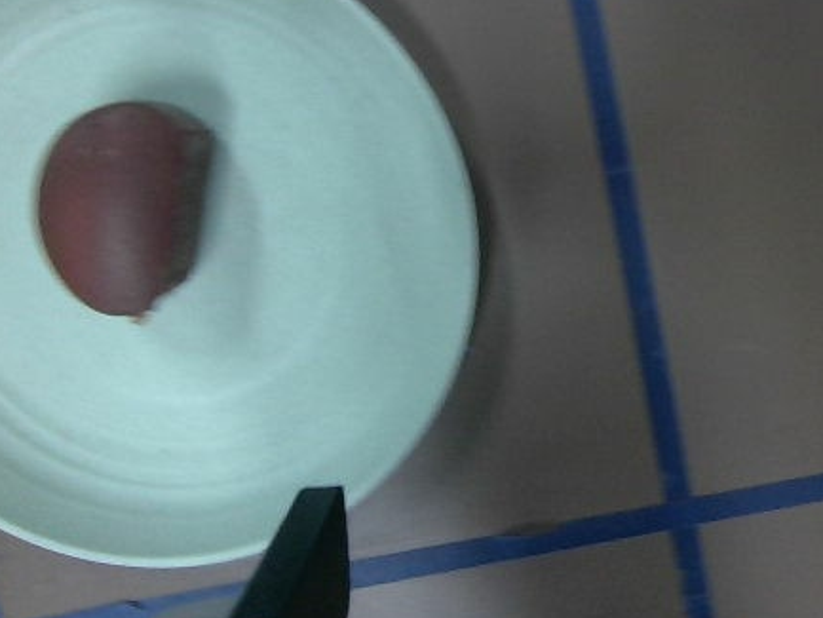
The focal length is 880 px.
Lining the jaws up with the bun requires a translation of 13.3 cm to the left and 4.1 cm up.
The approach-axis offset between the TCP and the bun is 9.7 cm.
